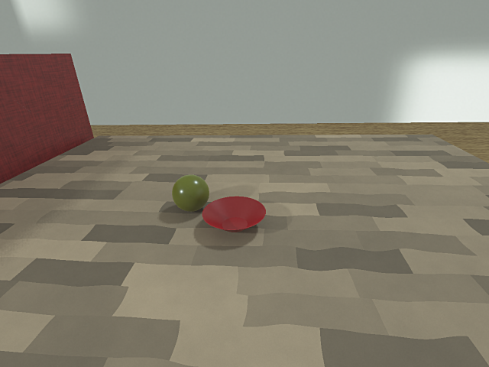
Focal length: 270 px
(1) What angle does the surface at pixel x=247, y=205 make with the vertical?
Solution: 50 degrees
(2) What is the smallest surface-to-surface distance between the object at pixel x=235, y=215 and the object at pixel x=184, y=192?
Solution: 1.2 cm
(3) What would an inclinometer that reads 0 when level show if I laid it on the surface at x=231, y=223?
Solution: 0 degrees
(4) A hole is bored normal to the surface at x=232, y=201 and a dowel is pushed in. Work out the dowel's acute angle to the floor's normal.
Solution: 40 degrees
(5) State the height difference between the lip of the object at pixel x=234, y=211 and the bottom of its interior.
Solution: 2.1 cm
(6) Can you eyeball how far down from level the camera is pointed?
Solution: 26 degrees
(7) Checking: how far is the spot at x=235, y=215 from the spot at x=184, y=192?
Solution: 8.2 cm
